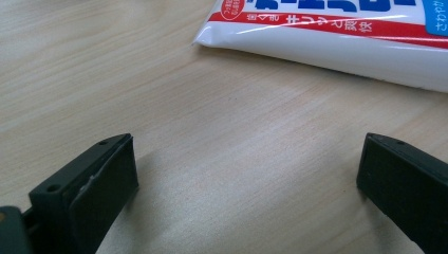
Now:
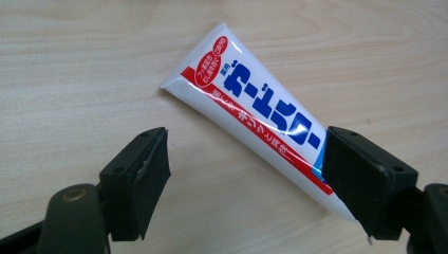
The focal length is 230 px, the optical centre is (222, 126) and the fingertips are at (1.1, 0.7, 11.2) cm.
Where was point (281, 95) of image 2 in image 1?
out of view
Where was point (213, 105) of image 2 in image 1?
[254, 28]
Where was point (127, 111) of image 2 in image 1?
[167, 83]
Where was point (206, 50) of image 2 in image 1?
out of view
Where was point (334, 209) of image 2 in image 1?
out of view
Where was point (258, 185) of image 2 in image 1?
[360, 111]
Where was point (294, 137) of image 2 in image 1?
[372, 7]
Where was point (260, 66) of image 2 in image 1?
out of view
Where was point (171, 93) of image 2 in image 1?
[205, 44]
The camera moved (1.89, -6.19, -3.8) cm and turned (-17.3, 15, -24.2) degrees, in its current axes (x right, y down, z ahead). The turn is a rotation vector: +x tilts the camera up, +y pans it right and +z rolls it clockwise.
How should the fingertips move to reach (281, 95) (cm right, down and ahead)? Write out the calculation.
Match in image 1: out of view, so can't triangulate
Depth ≈ 14.4 cm
Right of the camera = (x − centre x) × depth / focal length = (281 − 222) × 14.4 / 230 = 3.7 cm
Down from the camera = (y − centre y) × depth / focal length = (95 − 126) × 14.4 / 230 = -1.9 cm
Offset = (right, down, depth) − fingertips = (3.7, -1.9, 14.4) − (1.1, 0.7, 11.2) = (2.6, -2.6, 3.2) cm
If I closed now, would that point be between the fingertips? no
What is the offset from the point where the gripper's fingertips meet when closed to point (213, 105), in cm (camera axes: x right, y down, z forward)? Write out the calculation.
Match in image 1: (254, 28)
Lens distortion: small
With the camera's turn undone = (254, 28) rotated by (17.3, -15, 24.2) degrees = (255, -49)
Disparity in y = -49 − 105 = -154 px
Pixels from centre = -49 − 126 = -175 px
Depth = (focal length × move down − pixels from centre × move ahead) / disparity = (230 × (-6.19) − (-175) × (-3.8)) / (-154) = (-1423.7 − 665) / (-154) = -2088.7 / (-154) = 13.6 cm
Right of the camera = (x − centre x) × depth / focal length = (213 − 222) × 13.6 / 230 = -0.5 cm
Down from the camera = (y − centre y) × depth / focal length = (105 − 126) × 13.6 / 230 = -1.2 cm
Offset = (right, down, depth) − fingertips = (-0.5, -1.2, 13.6) − (1.1, 0.7, 11.2) = (-1.6, -1.9, 2.4) cm
If I closed now, would that point be between the fingertips? no
